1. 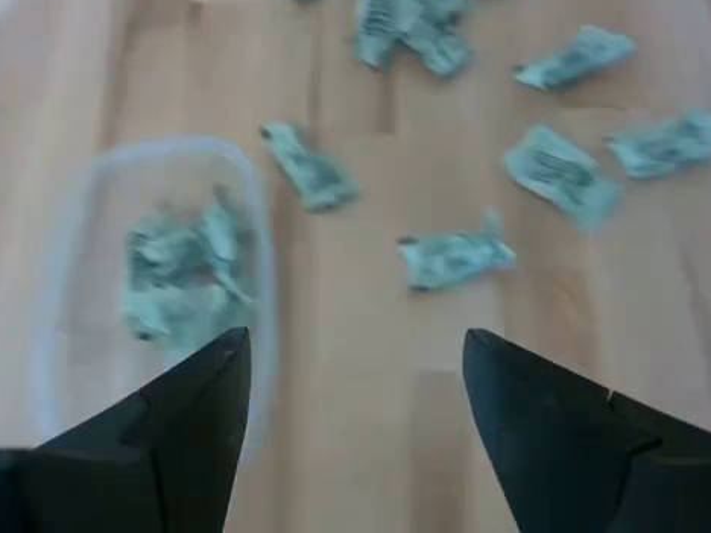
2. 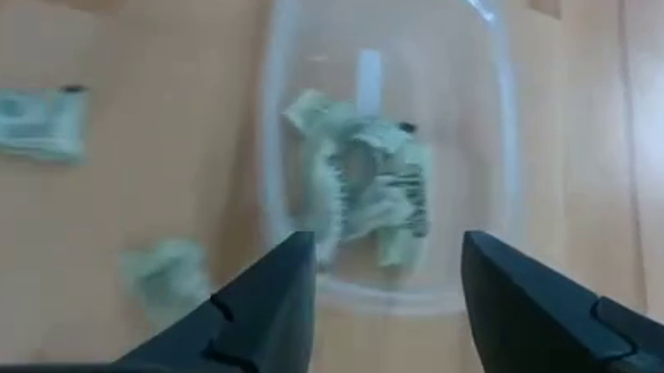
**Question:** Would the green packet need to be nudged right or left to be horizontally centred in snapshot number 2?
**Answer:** right

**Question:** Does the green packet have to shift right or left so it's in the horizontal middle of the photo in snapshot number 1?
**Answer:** left

